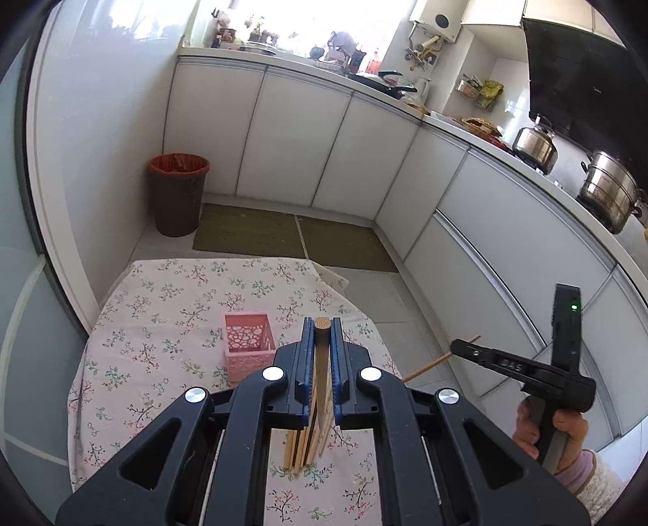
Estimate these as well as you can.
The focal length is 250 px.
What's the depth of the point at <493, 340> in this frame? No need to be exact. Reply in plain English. In camera coordinates, the point at <493, 340> has a depth of 67cm.
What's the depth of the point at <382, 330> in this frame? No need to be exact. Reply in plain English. In camera coordinates, the point at <382, 330> has a depth of 92cm.
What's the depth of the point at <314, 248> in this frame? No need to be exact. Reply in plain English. In camera coordinates, the point at <314, 248> has a depth of 118cm.
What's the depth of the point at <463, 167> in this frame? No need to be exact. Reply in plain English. In camera coordinates, the point at <463, 167> has a depth of 84cm.
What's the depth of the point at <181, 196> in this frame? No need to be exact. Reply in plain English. In camera coordinates, the point at <181, 196> has a depth of 81cm.
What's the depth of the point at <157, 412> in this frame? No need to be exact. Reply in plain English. In camera coordinates, the point at <157, 412> has a depth of 27cm.
